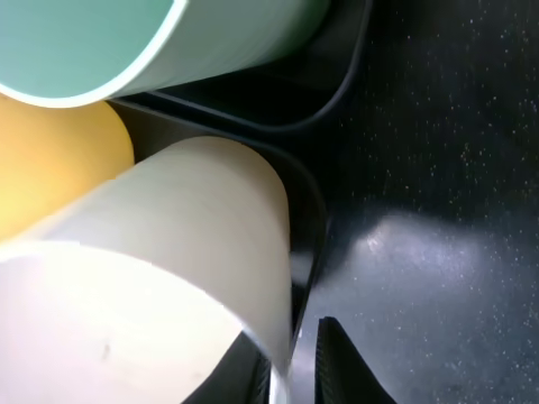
Which way, up or down in its own camera frame, should the end effector shift to point directly at the yellow cup? Tell me briefly. Head up to aim at the yellow cup.
For alignment with the yellow cup, is a left correction of the hand required? (Y/N) Y.
Compute the distance along the gripper's forward axis from the finger tips to the yellow cup. A rough figure will do. Tell me briefly. Still 40 mm.
